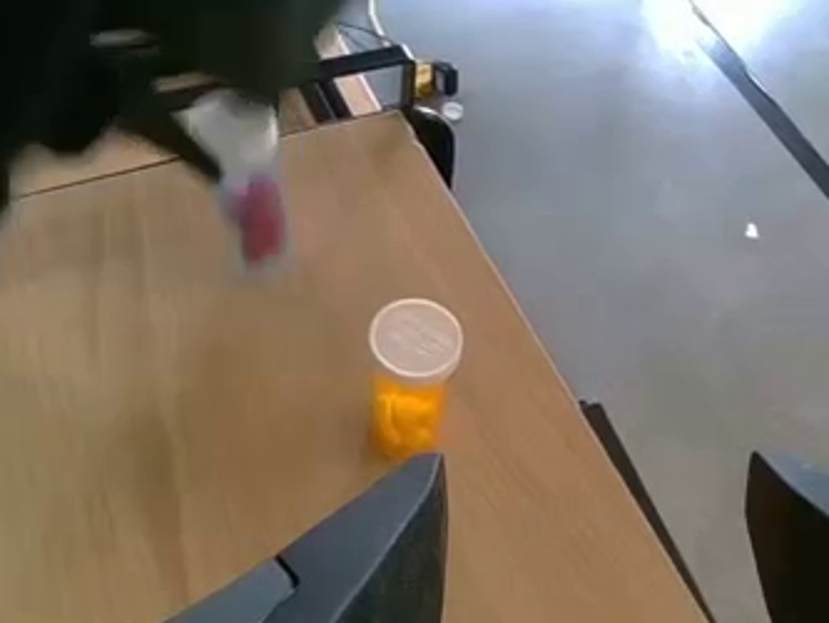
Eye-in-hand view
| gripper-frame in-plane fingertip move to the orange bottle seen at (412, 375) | 4.4 cm to the left, 3.0 cm down |
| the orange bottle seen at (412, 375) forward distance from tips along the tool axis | 10.8 cm |
